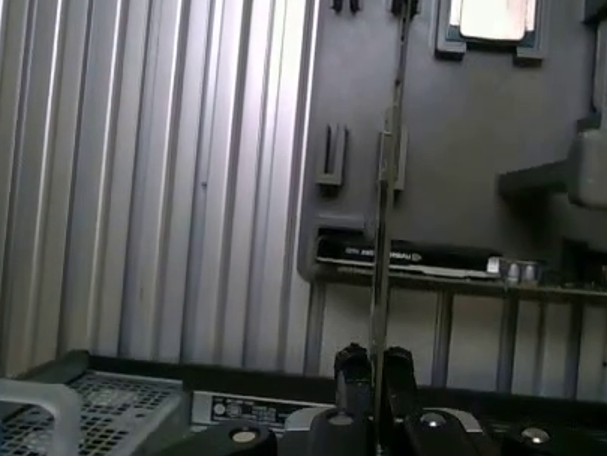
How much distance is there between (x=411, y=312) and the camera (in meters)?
0.360

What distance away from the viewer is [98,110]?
376 mm

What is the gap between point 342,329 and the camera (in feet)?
1.191

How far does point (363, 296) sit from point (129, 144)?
0.174m

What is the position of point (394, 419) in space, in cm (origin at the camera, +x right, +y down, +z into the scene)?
(1.8, 3.7, 11.7)

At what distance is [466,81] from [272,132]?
123 mm

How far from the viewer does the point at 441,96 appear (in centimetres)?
35.1

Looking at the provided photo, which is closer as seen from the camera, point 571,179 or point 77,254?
point 571,179

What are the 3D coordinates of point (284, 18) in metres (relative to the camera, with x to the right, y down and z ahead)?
(-0.012, -0.131, 0.365)

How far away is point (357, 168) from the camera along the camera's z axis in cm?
35.6

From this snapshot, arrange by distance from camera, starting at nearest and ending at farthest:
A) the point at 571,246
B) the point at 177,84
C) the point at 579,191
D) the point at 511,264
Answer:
1. the point at 579,191
2. the point at 511,264
3. the point at 571,246
4. the point at 177,84

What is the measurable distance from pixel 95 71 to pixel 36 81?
1.53 inches

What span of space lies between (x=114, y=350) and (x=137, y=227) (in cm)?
7.7

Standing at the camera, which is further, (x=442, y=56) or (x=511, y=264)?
(x=442, y=56)

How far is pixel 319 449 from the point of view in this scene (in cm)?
9.9

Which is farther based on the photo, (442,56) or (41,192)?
(41,192)

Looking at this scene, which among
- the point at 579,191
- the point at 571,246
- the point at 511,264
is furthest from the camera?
the point at 571,246

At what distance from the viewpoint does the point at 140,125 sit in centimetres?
37.4

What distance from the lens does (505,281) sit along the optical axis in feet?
0.918

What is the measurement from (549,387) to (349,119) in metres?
0.201

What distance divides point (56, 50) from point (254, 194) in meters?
0.159

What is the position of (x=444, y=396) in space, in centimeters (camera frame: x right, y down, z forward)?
(8.3, 9.9, 34.7)

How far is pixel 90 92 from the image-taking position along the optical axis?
1.237ft
